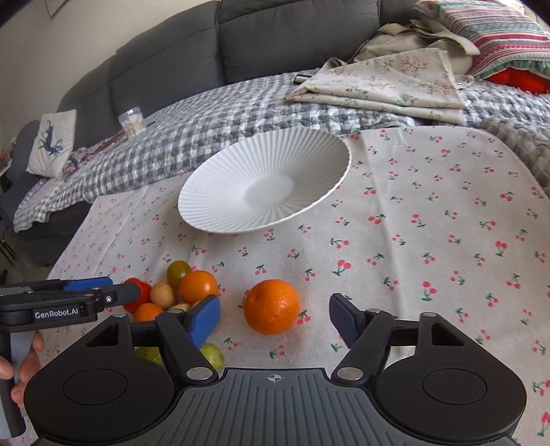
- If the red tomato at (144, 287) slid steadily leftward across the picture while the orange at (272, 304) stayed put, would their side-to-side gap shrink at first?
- No.
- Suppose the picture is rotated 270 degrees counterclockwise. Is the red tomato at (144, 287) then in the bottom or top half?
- Top.
